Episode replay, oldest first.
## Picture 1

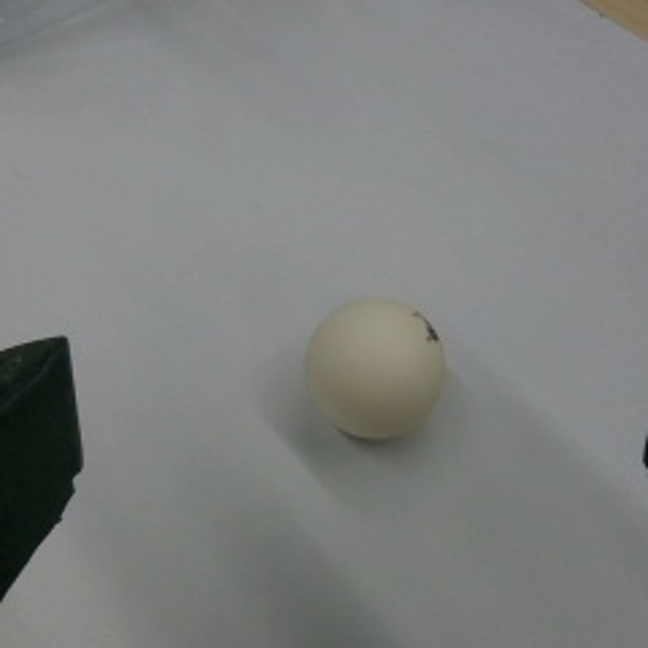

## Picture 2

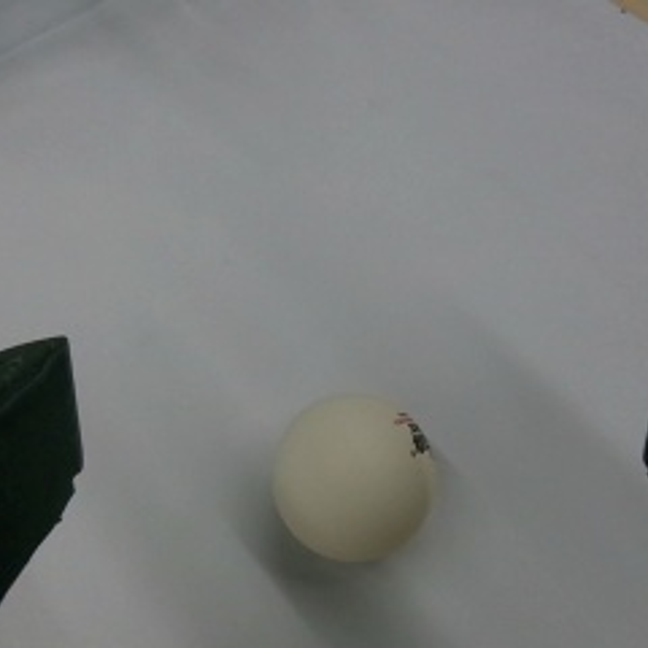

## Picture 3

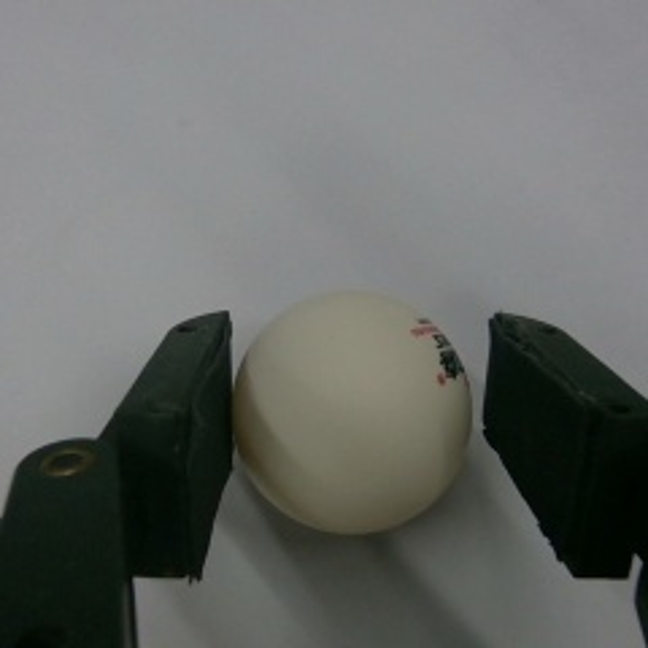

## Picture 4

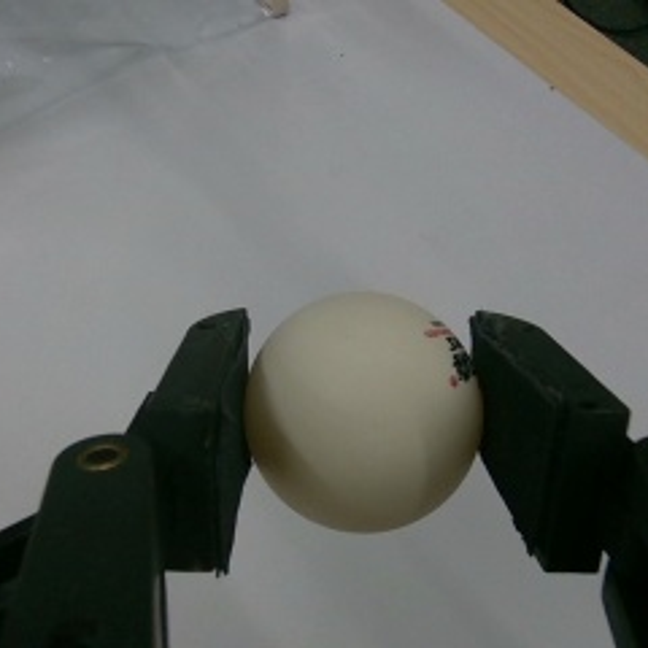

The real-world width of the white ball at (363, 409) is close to four centimetres.
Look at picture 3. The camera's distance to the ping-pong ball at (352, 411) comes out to eight centimetres.
